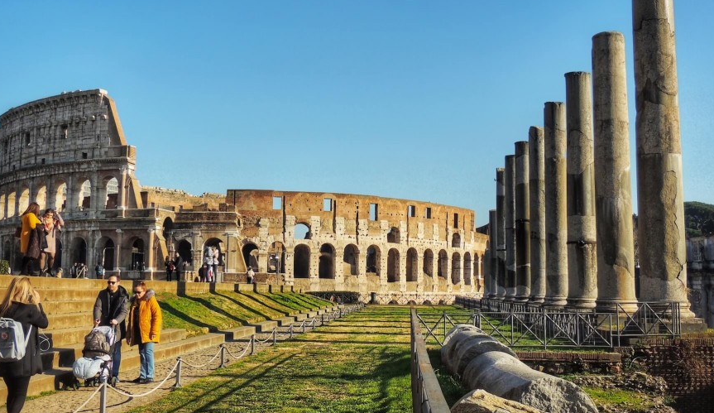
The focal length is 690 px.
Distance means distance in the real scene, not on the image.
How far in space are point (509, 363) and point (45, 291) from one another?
7419mm

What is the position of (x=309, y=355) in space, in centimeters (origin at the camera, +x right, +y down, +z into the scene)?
(-82, 253, 1173)

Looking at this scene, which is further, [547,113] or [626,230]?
[547,113]

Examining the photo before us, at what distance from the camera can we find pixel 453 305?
122ft

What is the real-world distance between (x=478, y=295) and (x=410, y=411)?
45902mm

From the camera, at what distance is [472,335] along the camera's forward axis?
9268mm

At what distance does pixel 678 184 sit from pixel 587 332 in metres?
3.03

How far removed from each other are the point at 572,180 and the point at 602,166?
195 cm

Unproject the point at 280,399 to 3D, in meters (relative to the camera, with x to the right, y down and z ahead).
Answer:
(-0.82, 2.08, 7.46)

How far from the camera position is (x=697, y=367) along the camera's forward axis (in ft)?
33.6

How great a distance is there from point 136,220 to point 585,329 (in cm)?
2852

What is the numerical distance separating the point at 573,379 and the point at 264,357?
16.2 ft

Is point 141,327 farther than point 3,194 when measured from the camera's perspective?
No

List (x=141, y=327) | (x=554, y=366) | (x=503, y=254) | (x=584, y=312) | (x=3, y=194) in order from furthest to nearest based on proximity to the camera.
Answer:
(x=3, y=194) → (x=503, y=254) → (x=584, y=312) → (x=554, y=366) → (x=141, y=327)

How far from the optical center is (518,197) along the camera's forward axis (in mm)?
22092

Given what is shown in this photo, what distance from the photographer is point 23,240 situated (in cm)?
1047

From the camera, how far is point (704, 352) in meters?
10.3

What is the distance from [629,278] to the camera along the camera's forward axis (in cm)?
1271

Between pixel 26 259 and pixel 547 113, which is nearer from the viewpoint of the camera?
pixel 26 259

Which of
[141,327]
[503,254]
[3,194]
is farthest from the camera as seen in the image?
[3,194]

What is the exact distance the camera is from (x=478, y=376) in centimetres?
710

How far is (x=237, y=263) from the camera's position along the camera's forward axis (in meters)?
34.1

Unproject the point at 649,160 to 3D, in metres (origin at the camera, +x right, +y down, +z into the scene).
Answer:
(4.93, -0.78, 11.57)
